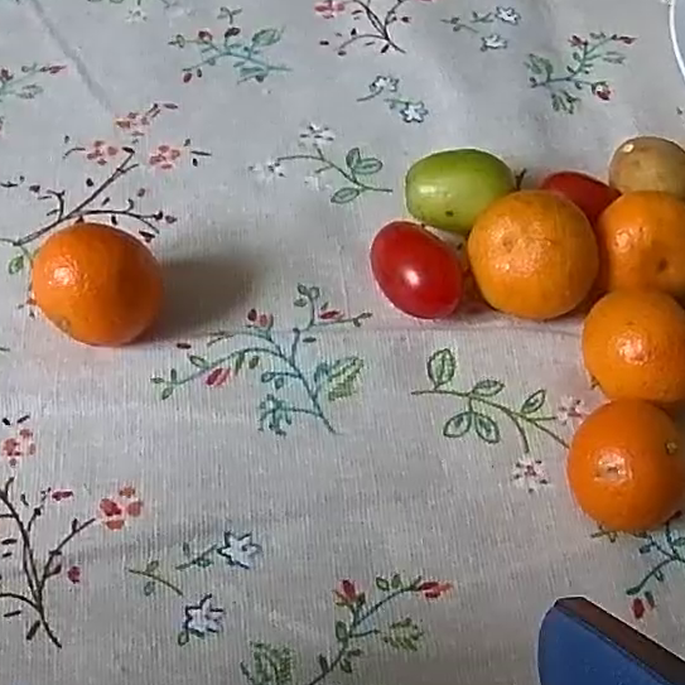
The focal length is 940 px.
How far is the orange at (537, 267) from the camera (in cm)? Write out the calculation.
Physical size ≈ 3.4 cm
Opposite edges: (512, 192), (554, 316)
Size in the image = √((554 − 512)² + (316 − 192)²) = 131 px
Distance from the camera = focal length × physical size / size in the image = 940 × 3.4 / 131 = 24.4 cm
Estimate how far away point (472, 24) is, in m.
0.312
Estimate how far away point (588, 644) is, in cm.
12.1
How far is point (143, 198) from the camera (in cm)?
27.8
